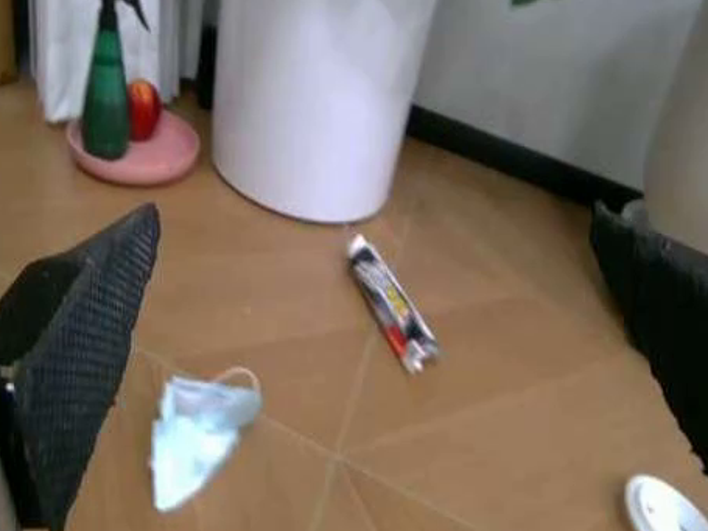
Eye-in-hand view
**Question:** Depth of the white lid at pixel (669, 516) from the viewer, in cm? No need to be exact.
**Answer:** The white lid at pixel (669, 516) lies at roughly 53 centimeters from the camera.

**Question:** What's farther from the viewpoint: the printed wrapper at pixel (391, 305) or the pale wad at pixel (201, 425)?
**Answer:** Depth comparison of the printed wrapper at pixel (391, 305) and the pale wad at pixel (201, 425): the farther is the printed wrapper.

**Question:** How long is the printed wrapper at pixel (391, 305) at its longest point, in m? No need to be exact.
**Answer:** The actual length of the printed wrapper at pixel (391, 305) is close to 0.19 meters.

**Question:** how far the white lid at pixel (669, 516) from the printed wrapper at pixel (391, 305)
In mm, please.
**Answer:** The vector from the white lid at pixel (669, 516) to the printed wrapper at pixel (391, 305) has a length of 344 millimeters.

